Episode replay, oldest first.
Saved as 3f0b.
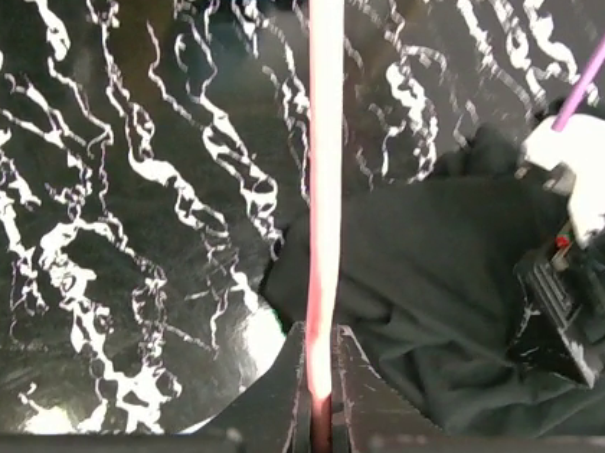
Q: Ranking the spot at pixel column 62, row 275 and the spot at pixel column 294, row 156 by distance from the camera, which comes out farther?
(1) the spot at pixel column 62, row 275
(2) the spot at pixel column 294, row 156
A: (2)
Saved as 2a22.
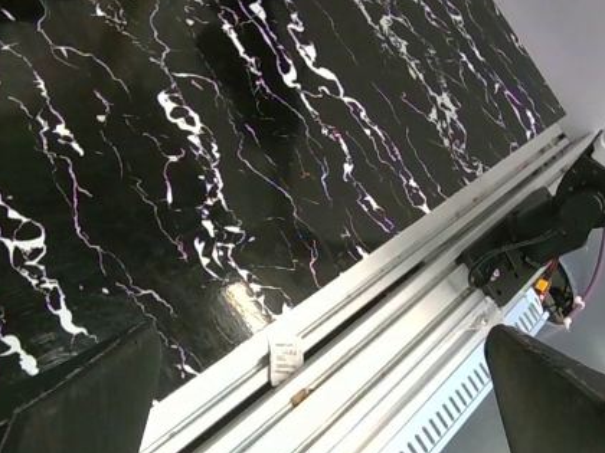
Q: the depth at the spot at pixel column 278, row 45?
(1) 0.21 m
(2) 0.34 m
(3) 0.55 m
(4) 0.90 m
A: (3)
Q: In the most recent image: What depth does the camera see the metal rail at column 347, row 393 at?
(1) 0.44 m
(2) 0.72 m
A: (1)
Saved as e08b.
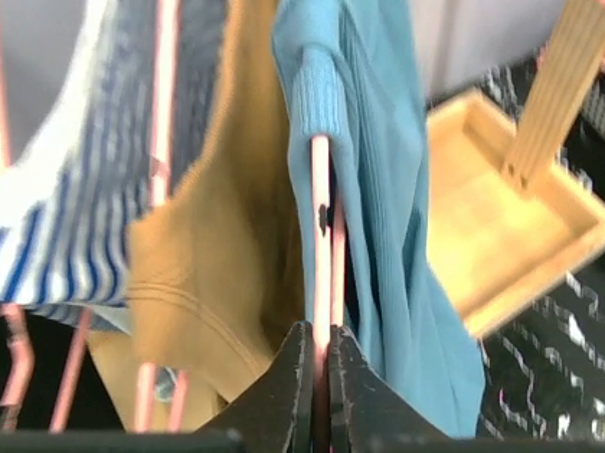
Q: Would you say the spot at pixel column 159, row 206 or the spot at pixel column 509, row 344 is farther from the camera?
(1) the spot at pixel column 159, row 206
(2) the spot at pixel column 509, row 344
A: (2)
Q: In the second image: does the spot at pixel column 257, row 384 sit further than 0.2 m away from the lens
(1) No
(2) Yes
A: (2)
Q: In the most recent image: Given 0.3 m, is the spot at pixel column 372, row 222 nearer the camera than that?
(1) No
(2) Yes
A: (2)
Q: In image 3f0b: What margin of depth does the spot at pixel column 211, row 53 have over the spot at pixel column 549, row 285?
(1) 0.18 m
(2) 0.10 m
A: (2)
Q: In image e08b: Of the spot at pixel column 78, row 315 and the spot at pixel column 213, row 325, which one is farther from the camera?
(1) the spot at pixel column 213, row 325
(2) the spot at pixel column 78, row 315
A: (2)
